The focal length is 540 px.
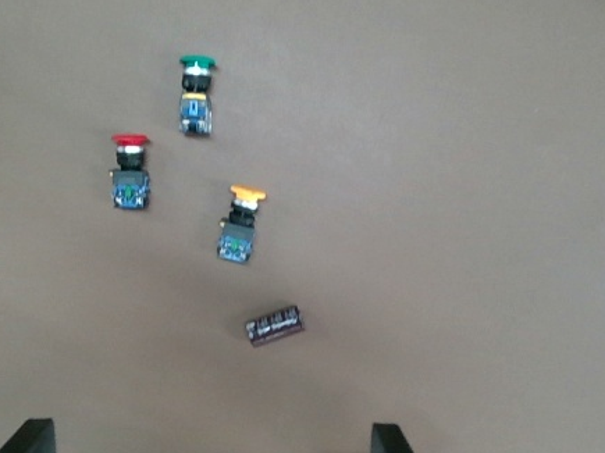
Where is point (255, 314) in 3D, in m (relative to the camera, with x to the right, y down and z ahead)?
(-0.055, 0.101, 0.610)

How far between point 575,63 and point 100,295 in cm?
57.8

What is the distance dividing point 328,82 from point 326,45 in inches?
1.55

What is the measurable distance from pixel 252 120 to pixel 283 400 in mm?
323

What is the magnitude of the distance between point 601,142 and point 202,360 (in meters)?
0.503

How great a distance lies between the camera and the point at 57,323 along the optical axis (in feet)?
1.960

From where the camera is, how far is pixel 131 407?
2.014 ft

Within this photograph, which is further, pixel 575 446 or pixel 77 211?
pixel 575 446

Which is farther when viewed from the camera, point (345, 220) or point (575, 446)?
point (575, 446)

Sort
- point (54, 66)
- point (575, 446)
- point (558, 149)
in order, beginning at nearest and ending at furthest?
point (54, 66) < point (558, 149) < point (575, 446)

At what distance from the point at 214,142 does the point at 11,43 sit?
24.5 cm

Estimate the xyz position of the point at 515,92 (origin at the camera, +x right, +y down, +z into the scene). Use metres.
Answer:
(0.227, -0.144, 0.602)

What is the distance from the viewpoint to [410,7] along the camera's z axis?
0.585 m

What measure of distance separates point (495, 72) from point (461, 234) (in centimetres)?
17.6

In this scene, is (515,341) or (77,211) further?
(515,341)

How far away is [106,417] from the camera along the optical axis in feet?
2.013

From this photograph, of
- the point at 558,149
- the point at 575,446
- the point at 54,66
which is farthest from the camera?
the point at 575,446

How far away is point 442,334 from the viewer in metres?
0.626

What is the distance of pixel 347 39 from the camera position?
22.99 inches

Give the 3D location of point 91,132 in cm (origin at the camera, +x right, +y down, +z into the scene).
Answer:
(-23.3, -10.4, 57.7)

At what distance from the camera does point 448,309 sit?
2.047ft

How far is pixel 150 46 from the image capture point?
1.874 feet

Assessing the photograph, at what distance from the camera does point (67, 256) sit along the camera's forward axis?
1.935 feet
